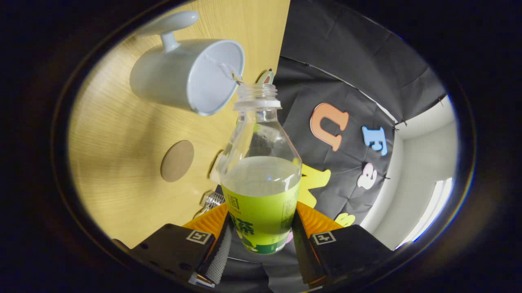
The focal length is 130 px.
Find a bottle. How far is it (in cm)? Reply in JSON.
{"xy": [259, 164], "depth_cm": 8.5}
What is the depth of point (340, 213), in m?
0.823
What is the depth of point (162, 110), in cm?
16.4
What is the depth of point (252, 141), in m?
0.089
